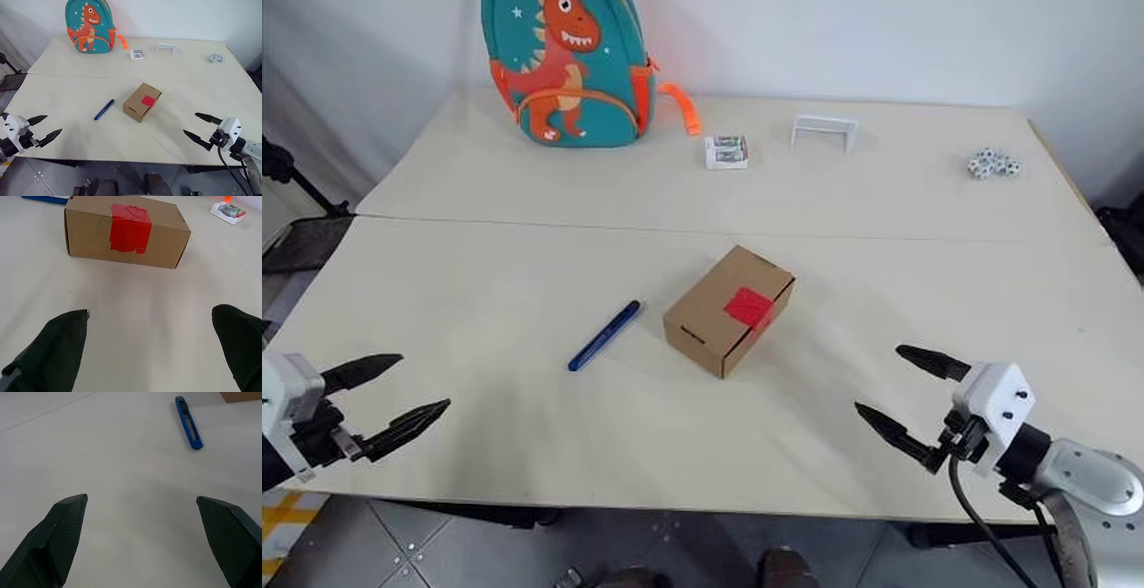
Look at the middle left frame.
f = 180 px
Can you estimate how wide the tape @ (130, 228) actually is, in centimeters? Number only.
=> 4.7
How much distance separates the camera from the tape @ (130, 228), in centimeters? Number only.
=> 21.6
